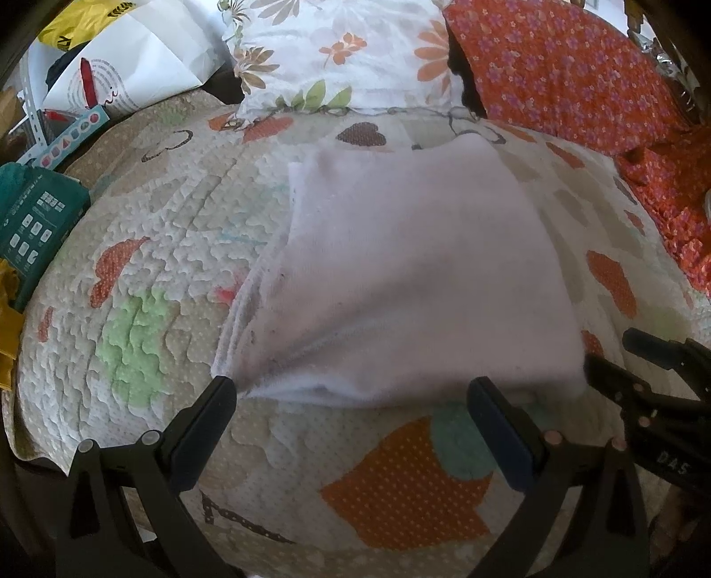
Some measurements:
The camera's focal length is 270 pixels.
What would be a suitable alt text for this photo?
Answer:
Pale cloth on a patterned quilt, seen from a gripper's camera.
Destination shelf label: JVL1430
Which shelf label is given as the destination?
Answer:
JVL1430
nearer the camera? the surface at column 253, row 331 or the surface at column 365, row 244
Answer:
The surface at column 253, row 331.
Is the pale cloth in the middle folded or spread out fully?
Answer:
Folded
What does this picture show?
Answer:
A pale pink cloth lies folded on a heart-patterned quilt, with pillows behind it, other items at the left and black gripper parts in the foreground.
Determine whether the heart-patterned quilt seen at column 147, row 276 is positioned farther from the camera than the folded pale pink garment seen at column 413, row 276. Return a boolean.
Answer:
True
